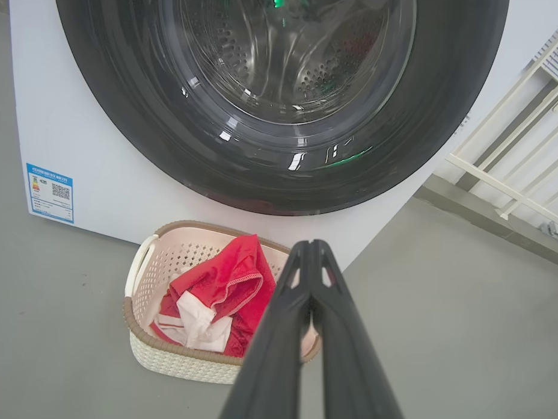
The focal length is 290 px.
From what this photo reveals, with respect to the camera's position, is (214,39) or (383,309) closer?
(214,39)

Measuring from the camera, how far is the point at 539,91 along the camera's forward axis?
120.1 centimetres

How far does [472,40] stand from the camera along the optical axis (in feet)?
1.053

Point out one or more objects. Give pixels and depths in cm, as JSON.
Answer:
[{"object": "clothes", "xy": [226, 286], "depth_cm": 44.2}, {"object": "door", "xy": [436, 129], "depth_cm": 38.6}]

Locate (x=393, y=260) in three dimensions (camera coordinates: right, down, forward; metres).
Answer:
(0.399, 0.180, 0.979)

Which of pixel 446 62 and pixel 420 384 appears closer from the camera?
pixel 446 62

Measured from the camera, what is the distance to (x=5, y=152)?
57.5 centimetres

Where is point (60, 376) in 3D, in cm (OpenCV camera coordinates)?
(-28.6, 21.9, 39.3)

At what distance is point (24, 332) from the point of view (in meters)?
0.409

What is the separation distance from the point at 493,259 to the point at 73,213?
5.628 ft

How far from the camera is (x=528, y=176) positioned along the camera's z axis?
4.757 ft

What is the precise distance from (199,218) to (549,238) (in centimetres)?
216.0

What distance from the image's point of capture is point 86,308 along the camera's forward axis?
18.37 inches

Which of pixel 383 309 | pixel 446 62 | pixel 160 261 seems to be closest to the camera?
pixel 446 62

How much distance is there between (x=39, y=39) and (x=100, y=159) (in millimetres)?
166

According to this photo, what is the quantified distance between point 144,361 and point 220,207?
0.263 m

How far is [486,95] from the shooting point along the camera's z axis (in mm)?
364

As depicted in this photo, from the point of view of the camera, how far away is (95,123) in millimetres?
443
